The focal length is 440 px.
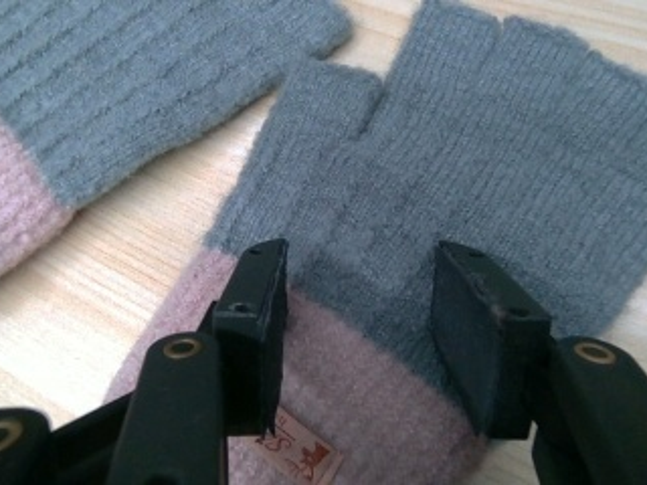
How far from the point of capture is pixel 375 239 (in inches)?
3.72

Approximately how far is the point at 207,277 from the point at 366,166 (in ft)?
0.145

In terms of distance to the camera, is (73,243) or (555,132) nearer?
(555,132)

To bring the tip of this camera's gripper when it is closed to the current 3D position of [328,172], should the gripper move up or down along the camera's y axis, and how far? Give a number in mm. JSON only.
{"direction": "up", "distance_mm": 22}

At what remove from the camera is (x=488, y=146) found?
0.099 meters

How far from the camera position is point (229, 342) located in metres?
0.066

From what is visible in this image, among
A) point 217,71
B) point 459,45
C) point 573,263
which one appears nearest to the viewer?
point 573,263

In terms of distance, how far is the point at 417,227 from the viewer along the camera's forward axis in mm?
95

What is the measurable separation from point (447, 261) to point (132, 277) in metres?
0.092

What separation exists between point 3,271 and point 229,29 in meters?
0.098

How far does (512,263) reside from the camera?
0.300ft

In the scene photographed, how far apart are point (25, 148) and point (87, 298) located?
4.8 centimetres

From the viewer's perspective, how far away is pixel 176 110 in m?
0.129

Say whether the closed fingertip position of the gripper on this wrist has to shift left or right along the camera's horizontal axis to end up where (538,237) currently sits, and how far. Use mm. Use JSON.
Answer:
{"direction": "right", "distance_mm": 38}

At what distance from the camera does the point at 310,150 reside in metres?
0.104

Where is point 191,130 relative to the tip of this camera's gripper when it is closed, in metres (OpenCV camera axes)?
(-0.046, -0.039, 0.016)

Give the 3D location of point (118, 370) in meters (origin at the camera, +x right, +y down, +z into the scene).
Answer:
(-0.057, 0.036, 0.121)

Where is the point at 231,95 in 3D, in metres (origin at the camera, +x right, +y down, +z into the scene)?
(-0.027, -0.044, 0.130)

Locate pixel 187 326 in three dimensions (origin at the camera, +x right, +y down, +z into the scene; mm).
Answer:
(-30, 19, 97)

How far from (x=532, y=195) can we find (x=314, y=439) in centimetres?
6.7

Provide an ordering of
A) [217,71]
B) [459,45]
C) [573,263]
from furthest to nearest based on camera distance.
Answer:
[217,71]
[459,45]
[573,263]

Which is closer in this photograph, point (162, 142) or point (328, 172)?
point (328, 172)

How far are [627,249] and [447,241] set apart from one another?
3.7 cm

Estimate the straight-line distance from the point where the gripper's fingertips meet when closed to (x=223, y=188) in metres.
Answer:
0.048

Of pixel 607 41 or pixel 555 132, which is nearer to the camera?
pixel 555 132

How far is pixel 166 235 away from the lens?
13.1 centimetres

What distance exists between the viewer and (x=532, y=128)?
0.326ft
